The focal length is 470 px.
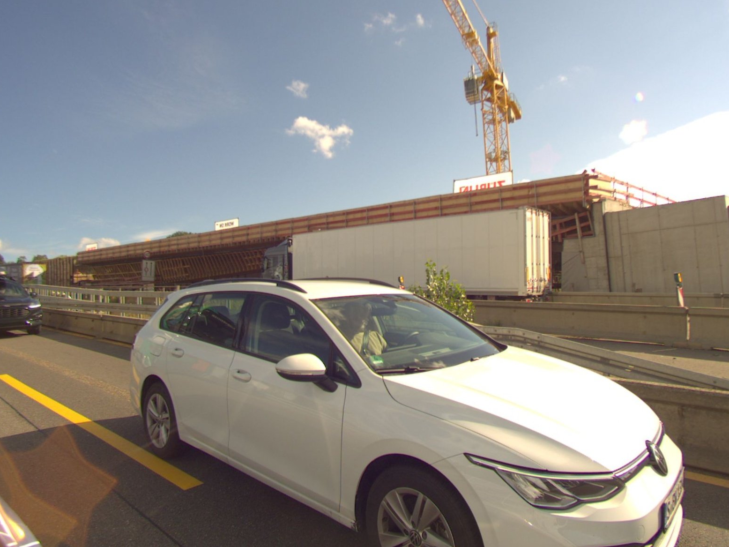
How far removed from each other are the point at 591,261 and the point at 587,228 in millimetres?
4305

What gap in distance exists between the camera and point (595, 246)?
2231cm

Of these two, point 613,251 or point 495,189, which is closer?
point 613,251

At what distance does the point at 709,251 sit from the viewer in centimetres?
1965

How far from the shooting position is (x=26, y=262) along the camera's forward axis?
5555cm

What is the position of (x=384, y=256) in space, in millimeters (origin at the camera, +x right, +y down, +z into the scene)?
(954, -786, 21920)

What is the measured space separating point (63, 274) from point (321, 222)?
49955 millimetres

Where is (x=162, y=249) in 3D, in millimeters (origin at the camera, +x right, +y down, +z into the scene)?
(-20196, -2333, 46689)

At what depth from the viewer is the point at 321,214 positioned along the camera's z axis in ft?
107

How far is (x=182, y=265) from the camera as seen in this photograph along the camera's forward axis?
4822 cm

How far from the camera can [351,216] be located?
102 ft

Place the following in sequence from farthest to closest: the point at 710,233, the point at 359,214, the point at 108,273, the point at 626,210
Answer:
the point at 108,273, the point at 359,214, the point at 626,210, the point at 710,233

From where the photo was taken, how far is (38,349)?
1064 centimetres

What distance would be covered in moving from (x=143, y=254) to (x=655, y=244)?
135ft

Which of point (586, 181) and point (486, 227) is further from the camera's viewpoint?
point (586, 181)

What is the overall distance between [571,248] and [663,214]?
5567mm

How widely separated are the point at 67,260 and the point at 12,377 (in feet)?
217

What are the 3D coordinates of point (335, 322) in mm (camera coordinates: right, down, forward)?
(-268, 445, 4393)

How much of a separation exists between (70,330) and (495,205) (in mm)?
19681

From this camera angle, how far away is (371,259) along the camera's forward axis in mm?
22467

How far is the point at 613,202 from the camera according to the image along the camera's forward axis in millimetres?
22741

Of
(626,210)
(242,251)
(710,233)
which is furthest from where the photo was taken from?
(242,251)

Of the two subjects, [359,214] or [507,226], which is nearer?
[507,226]
